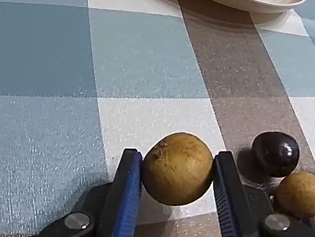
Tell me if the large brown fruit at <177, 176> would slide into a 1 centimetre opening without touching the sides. no
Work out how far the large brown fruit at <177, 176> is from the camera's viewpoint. 113 millimetres
